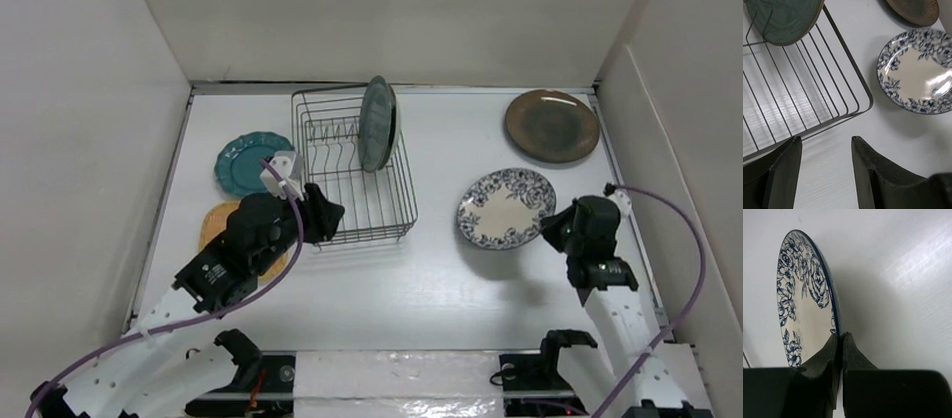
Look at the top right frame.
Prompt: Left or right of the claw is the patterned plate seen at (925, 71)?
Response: right

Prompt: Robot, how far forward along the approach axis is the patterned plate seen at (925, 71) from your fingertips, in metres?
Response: 0.301

